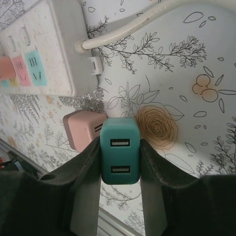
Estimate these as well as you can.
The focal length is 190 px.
(1) Could you estimate how far the strip near [38, 44] is from the camera? Reply in plain English.
Solution: In this image, the depth of the strip near [38, 44] is roughly 6.9 inches.
(2) Find out if the spot at [166, 122] is farther than 3.7 inches from the camera
True or false?
Solution: True
(3) Straight-line distance, the strip near [38, 44] to the teal plug near [120, 157]? Reply in plain English.
Solution: From the strip near [38, 44] to the teal plug near [120, 157] it is 5.0 inches.
(4) Which has the lower depth value, the loose pink plug near [80, 128] or the teal plug near [120, 157]? Reply in plain English.
Solution: Depth-wise, of the loose pink plug near [80, 128] and the teal plug near [120, 157], the nearer is the teal plug.
(5) Camera-wise, the spot at [111, 70] or the table near [220, 98], which is closer? Reply in plain English.
Solution: Out of the spot at [111, 70] and the table near [220, 98], closest to the camera is the table near [220, 98].
(6) nearer the camera? the spot at [233, 122] or the spot at [23, 169]
Reply in plain English.
Solution: The nearer to the camera, of the spot at [233, 122] and the spot at [23, 169], is the spot at [233, 122].
